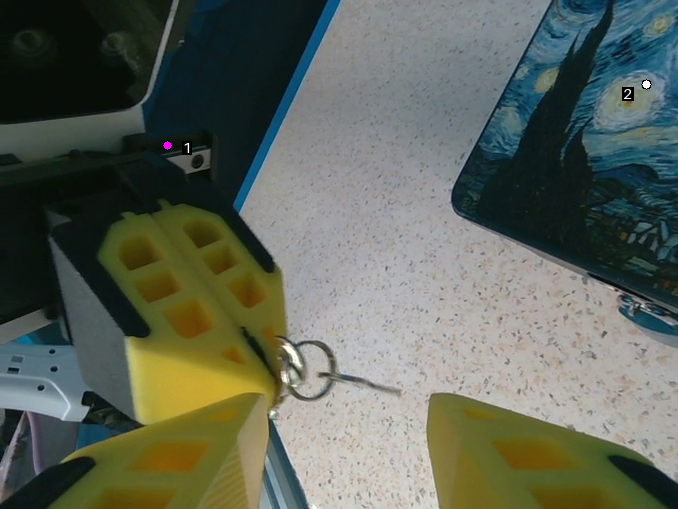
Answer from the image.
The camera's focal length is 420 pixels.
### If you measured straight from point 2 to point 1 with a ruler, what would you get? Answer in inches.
6.8

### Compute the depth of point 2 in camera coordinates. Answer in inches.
5.7

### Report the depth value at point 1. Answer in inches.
6.0

